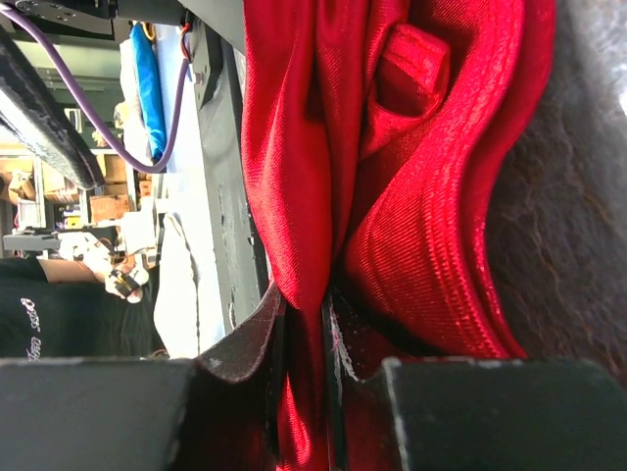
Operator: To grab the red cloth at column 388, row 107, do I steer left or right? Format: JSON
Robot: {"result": "right"}
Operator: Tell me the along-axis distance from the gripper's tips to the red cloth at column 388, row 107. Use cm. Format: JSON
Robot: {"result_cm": 1.0}
